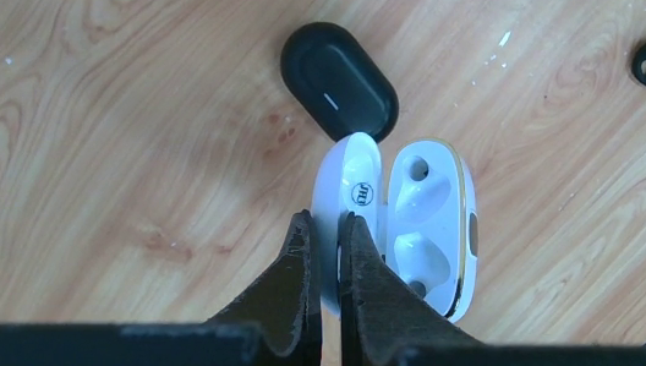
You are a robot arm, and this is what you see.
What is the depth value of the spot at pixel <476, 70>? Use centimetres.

I'd say 27.1 centimetres.

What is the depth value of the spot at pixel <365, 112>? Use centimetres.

I'd say 25.0 centimetres.

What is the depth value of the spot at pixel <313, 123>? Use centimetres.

I'd say 27.4 centimetres.

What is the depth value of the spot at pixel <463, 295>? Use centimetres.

I'd say 14.3 centimetres.

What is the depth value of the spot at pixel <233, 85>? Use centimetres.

I'd say 26.4 centimetres.

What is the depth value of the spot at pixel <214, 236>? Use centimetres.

I'd say 29.0 centimetres.

